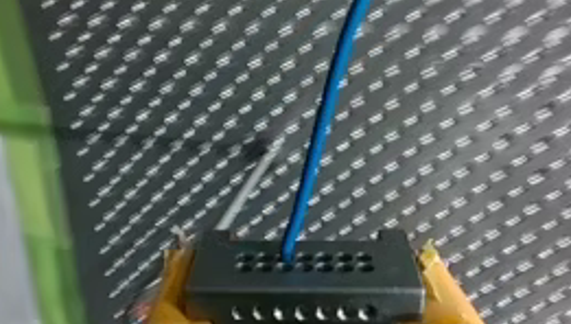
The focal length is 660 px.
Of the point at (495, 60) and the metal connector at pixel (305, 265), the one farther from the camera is the point at (495, 60).
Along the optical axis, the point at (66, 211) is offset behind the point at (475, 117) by 4.4 in.
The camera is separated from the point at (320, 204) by 16.4 in.
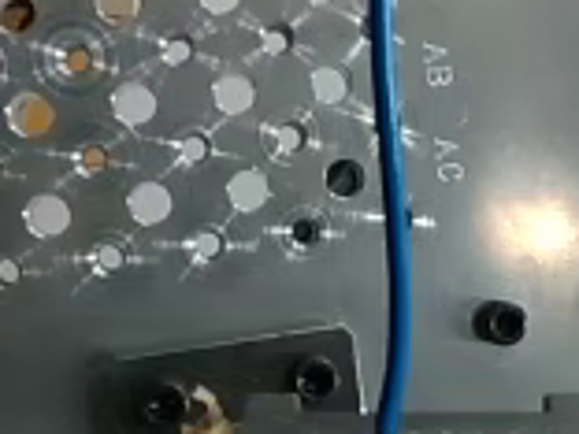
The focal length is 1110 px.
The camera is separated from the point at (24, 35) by 9.0 in.
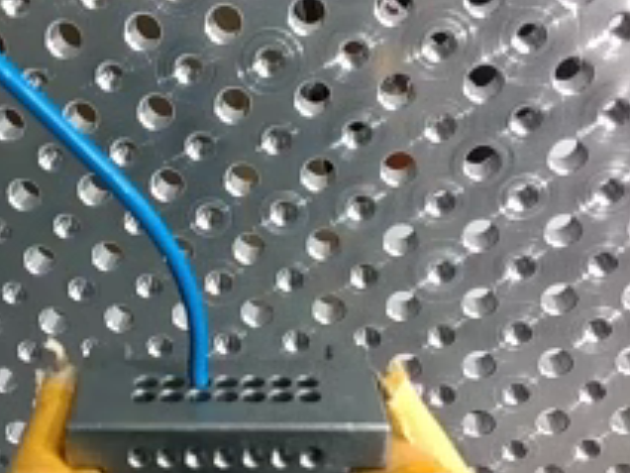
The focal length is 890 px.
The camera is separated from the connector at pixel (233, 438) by 4.4 in.
